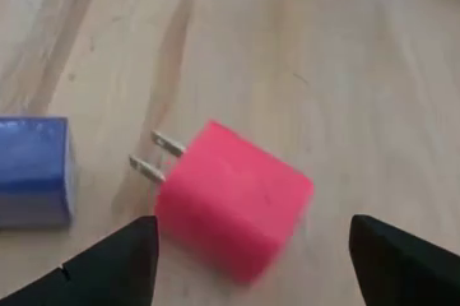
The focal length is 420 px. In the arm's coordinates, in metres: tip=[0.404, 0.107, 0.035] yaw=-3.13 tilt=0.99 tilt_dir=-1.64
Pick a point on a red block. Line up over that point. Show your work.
Red block: pixel (235, 217)
Spot straight below the gripper: (243, 249)
Error right in the picture: about -0.003 m
Error up in the picture: about 0.007 m
Picture right, in the arm's axes = (cos(yaw), sin(yaw)) = (cos(-3.13), sin(-3.13)) = (-1.000, -0.012)
Picture up, in the arm's axes = (-sin(yaw), cos(yaw)) = (0.012, -1.000)
Move = error right * picture right + error up * picture up = -0.003 * (-1.000, -0.012) + 0.007 * (0.012, -1.000) = (0.003, -0.007) m
Goal = tip + move = (0.404, 0.107) + (0.003, -0.007) = (0.407, 0.100) m
Length of the move = sqrt(0.003^2 + (-0.007)^2) = 0.008 m
Already lined up (within 0.02 m)? 0.008 < 0.02, so yes
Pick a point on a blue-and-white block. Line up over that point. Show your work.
Blue-and-white block: pixel (5, 172)
Spot straight below the gripper: (243, 249)
Error right in the picture: about -0.069 m
Error up in the picture: about 0.016 m
Picture right, in the arm's axes = (cos(yaw), sin(yaw)) = (cos(-3.13), sin(-3.13)) = (-1.000, -0.012)
Picture up, in the arm's axes = (-sin(yaw), cos(yaw)) = (0.012, -1.000)
Move = error right * picture right + error up * picture up = -0.069 * (-1.000, -0.012) + 0.016 * (0.012, -1.000) = (0.069, -0.015) m
Goal = tip + move = (0.404, 0.107) + (0.069, -0.015) = (0.473, 0.092) m
Length of the move = sqrt(0.069^2 + (-0.015)^2) = 0.071 m
Already lined up (within 0.02 m)? 0.071 >= 0.02, so no
